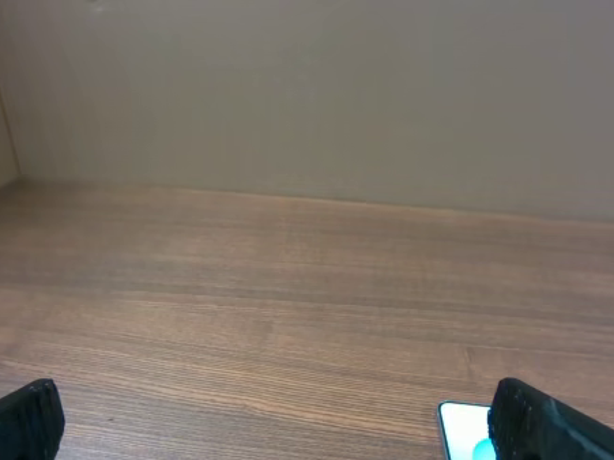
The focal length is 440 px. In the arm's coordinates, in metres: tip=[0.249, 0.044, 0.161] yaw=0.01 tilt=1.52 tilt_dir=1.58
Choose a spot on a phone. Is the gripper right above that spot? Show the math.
Phone: at (471, 456)
Spot straight below the gripper: below the image
Error right in the image ≈ 0.124 m
Error up in the image ≈ 0.112 m
Image right, in the arm's axes = (cos(yaw), sin(yaw)) = (cos(0.01), sin(0.01)) = (1.000, 0.010)
Image up, in the arm's axes = (-sin(yaw), cos(yaw)) = (-0.010, 1.000)
Move = error right * image right + error up * image up = 0.124 * (1.000, 0.010) + 0.112 * (-0.010, 1.000) = (0.123, 0.113) m
New position = tip + move = (0.249, 0.044) + (0.123, 0.113) = (0.372, 0.157) m
Length of the move = sqrt(0.123^2 + 0.113^2) = 0.167 m
Lined up (within 0.02 m)? 0.167 >= 0.02, so no
